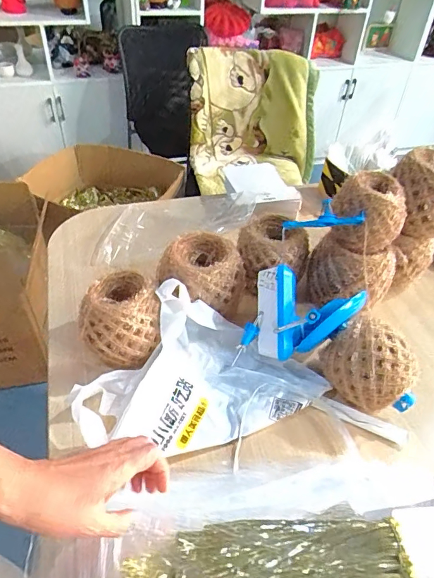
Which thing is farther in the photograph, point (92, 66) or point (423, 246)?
point (92, 66)

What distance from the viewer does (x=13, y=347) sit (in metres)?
1.38

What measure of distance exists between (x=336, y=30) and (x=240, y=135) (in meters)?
1.06

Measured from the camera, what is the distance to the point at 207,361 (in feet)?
2.35

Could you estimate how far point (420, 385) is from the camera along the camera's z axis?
2.578 feet

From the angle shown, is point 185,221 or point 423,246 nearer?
point 423,246

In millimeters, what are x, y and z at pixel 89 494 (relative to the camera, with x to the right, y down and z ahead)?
(-108, 175, 364)

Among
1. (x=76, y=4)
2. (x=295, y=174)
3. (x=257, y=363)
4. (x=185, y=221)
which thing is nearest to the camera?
(x=257, y=363)

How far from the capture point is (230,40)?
2176 millimetres

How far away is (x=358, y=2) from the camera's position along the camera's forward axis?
6.942 feet

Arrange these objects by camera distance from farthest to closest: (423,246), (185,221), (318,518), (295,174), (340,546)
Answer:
(295,174)
(185,221)
(423,246)
(318,518)
(340,546)

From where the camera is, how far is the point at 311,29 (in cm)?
231.8

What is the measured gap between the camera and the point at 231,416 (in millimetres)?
664

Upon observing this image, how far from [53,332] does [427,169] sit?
72.3 centimetres

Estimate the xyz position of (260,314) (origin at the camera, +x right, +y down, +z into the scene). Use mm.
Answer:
(70, 42, 698)

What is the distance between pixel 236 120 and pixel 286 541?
170.8 cm

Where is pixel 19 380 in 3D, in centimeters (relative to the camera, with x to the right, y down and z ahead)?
(-68.4, 31.6, 148.6)

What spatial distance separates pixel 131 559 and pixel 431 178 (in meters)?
0.72

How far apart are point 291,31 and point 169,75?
2.267ft

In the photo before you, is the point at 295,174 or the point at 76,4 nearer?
the point at 295,174

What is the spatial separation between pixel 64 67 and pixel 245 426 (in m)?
2.23

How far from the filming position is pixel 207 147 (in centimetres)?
187.8

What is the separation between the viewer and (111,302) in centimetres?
66.3
